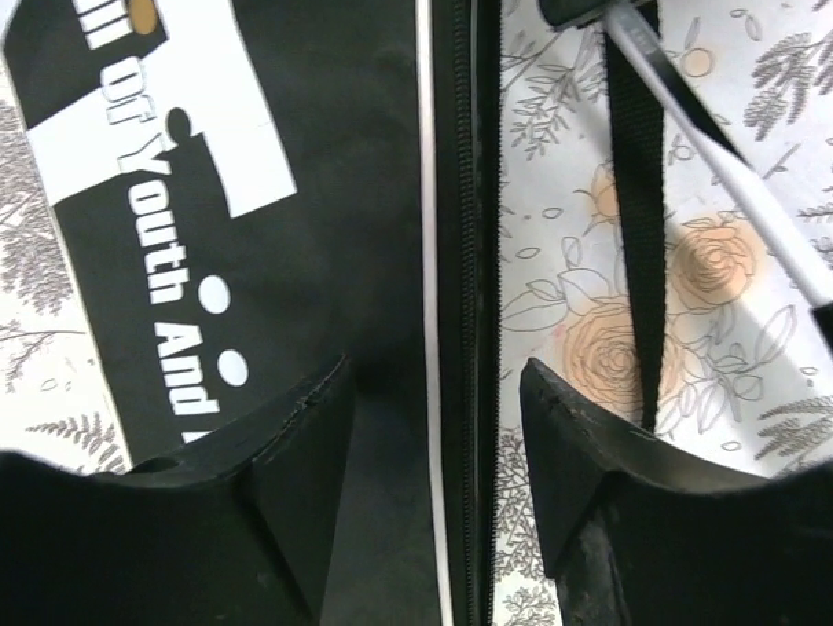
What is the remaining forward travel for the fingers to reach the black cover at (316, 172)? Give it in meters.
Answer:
0.039 m
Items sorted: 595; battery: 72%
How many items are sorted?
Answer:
595 items have been sorted.
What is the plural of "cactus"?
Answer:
Cacti or cactuses
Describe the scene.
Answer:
A flat black item with white lettering, white shapes and a zipper along one side lies on a white surface printed with leaves and orange flowers. To its right are a black strap and a light-coloured rod with black parts. Two dark gripper fingers reach in from the bottom of the view.
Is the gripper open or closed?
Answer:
It's open.
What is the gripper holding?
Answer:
The gripper doesn't appear to be holding anything.
